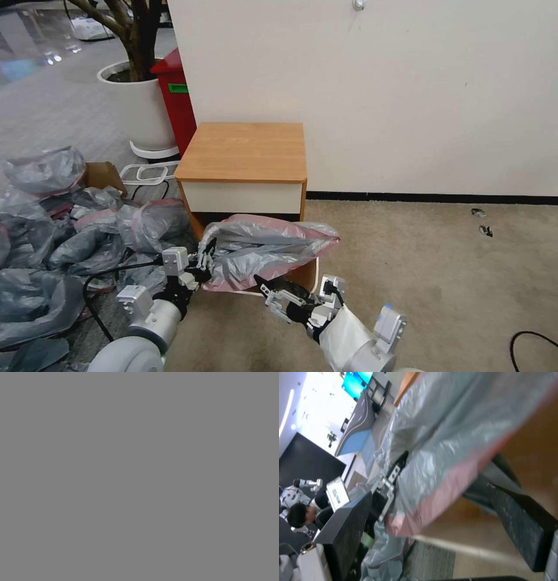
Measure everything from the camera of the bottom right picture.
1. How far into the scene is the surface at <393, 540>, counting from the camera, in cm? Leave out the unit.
71.1
